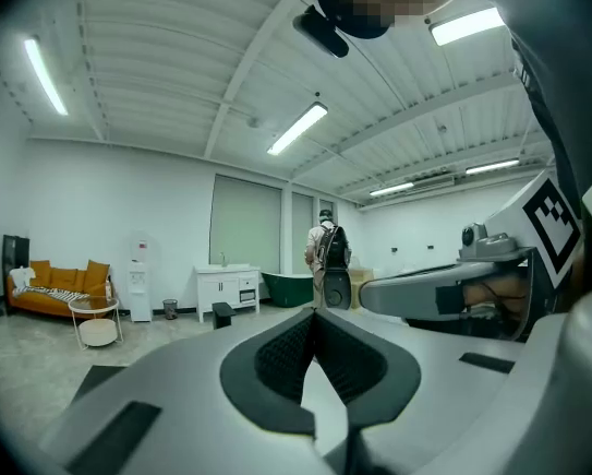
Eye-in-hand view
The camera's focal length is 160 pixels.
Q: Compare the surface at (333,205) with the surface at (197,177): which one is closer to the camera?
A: the surface at (197,177)
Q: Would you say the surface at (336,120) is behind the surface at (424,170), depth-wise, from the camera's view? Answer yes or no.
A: no
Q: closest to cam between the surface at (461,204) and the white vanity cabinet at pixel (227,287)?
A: the white vanity cabinet at pixel (227,287)
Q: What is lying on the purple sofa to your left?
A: The sofa is orange, not purple.
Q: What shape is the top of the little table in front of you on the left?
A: The tabletop is round.
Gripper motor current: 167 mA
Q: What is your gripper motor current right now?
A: My gripper motor current is 167 mA.
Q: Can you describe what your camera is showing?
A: I see a bright, white-walled room with furniture along the far side and a person wearing a backpack, with my gripper in the foreground.
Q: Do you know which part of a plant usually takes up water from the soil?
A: The roots.
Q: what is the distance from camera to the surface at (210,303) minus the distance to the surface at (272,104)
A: roughly 0.59 m
